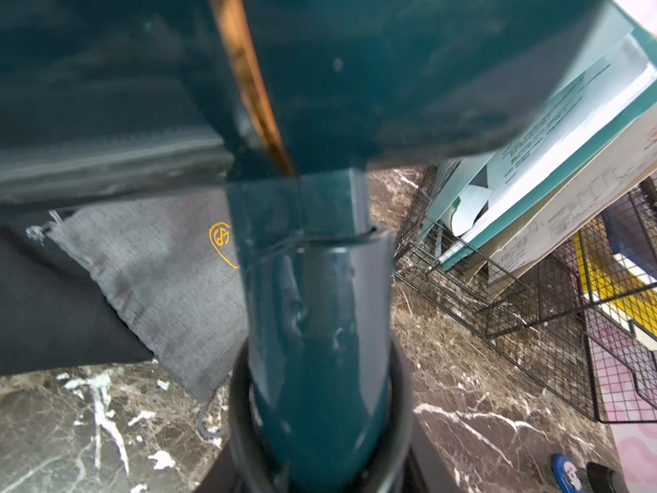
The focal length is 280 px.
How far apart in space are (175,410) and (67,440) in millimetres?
78

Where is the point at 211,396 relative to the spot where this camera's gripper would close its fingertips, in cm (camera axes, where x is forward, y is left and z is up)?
(17.2, 11.3, -8.6)

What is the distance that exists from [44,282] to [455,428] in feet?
1.44

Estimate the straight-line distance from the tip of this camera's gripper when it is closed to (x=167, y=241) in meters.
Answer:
0.21

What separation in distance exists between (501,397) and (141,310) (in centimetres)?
46.1

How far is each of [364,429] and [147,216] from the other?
0.24 meters

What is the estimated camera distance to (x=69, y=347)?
0.20 meters

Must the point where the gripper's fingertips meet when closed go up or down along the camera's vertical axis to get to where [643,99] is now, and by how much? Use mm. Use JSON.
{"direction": "up", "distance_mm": 165}

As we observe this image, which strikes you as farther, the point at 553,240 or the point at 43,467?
the point at 553,240

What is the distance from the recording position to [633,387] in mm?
468

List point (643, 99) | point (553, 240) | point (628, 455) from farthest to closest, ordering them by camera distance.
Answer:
1. point (628, 455)
2. point (553, 240)
3. point (643, 99)

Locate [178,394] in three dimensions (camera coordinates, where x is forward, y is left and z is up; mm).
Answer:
(258, 143, -131)

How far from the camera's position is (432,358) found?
14.98 inches

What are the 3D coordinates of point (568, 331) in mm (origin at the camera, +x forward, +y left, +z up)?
(517, -444, -146)

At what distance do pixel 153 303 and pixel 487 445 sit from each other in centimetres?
41.7

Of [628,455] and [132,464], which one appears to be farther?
[628,455]

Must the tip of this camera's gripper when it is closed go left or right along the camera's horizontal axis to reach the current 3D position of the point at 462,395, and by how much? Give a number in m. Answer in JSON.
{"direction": "right", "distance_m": 0.180}

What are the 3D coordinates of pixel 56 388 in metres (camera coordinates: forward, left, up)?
(0.228, 0.231, -0.112)

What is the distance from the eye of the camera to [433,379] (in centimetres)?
36.7

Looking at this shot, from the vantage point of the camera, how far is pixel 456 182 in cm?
37.4

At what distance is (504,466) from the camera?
0.35 meters

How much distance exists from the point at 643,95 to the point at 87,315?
47.5 centimetres

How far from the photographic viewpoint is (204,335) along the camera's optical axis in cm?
25.8

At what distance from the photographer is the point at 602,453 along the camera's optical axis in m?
0.41

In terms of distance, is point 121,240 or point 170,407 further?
point 170,407

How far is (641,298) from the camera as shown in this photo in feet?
1.33

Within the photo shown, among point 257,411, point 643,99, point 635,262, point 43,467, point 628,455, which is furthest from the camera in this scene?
point 628,455
